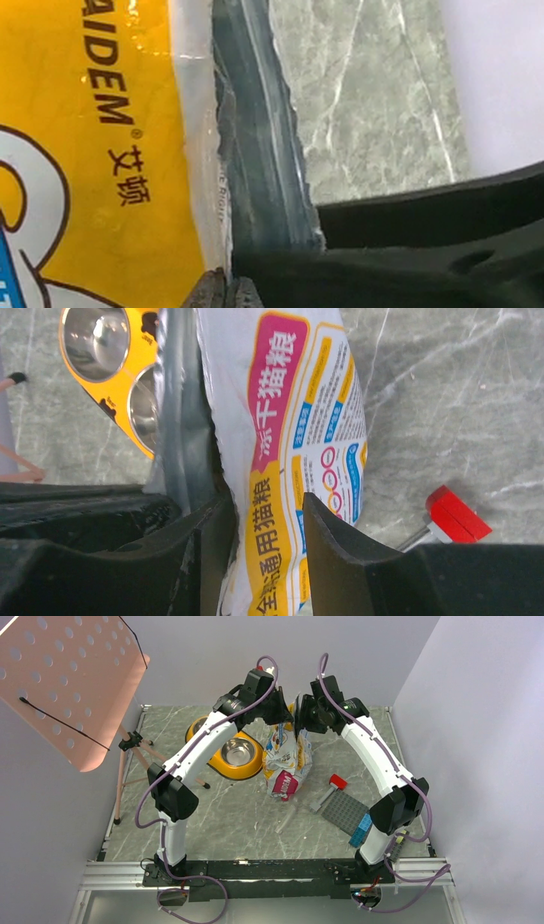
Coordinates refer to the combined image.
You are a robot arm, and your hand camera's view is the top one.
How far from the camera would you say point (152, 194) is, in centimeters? About 15.8 cm from the camera.
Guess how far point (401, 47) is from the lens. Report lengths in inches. 24.1 in or so.
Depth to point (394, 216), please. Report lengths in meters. Around 0.185 m.
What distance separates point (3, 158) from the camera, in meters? Close to 0.167 m.
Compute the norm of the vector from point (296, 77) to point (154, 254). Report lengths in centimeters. Straight line: 38.4 cm.
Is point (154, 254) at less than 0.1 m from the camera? No
